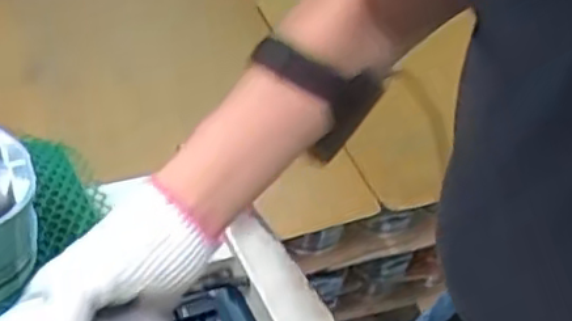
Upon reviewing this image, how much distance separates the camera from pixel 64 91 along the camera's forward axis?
5.039ft

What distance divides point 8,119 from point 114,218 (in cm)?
109.6

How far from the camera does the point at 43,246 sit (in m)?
0.676

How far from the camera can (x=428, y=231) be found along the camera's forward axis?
1383mm

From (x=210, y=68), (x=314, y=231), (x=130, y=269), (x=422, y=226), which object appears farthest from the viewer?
(x=210, y=68)

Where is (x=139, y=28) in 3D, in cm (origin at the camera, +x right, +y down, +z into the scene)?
(-28.3, -25.5, 158.1)

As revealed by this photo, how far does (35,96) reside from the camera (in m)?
1.505

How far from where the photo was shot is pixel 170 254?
0.482m

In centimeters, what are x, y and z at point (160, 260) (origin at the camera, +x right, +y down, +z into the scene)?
(-7.3, 5.8, 47.9)

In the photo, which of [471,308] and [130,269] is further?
[130,269]

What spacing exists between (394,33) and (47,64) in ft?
3.691

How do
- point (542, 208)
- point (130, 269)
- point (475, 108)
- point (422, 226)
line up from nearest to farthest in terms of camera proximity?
point (542, 208), point (475, 108), point (130, 269), point (422, 226)

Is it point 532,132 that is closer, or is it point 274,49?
point 532,132

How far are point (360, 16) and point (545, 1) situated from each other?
210 mm

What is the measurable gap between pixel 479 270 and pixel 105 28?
1.322m

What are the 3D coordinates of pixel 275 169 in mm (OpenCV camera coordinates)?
(-7, 6, 515)

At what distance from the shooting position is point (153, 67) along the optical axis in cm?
161.7

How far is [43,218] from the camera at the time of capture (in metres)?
0.690

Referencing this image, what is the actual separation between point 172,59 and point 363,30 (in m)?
1.164

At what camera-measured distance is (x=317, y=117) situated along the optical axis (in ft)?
1.669

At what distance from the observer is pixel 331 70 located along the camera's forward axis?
49.9 centimetres

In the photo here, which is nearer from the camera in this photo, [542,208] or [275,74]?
[542,208]

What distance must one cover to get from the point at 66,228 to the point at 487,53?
46.4 cm
